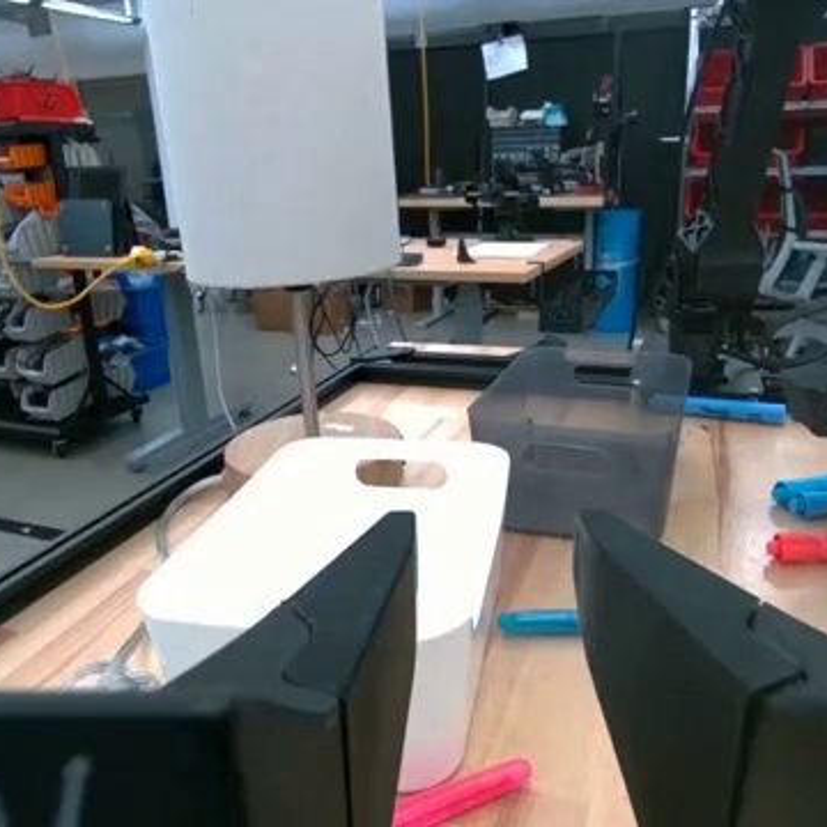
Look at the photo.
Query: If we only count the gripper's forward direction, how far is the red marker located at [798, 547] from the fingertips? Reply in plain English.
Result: Estimated 12.1 inches.
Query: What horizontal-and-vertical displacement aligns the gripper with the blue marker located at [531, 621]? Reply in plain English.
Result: You'd go 1.7 inches right and 7.2 inches down.
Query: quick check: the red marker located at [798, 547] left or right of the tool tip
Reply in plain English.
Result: Looks like right.
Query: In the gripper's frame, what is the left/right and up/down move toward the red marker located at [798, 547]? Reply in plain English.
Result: Move 8.4 inches right and 6.9 inches down.
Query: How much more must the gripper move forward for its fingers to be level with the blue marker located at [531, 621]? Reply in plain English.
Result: It's 9.6 inches.
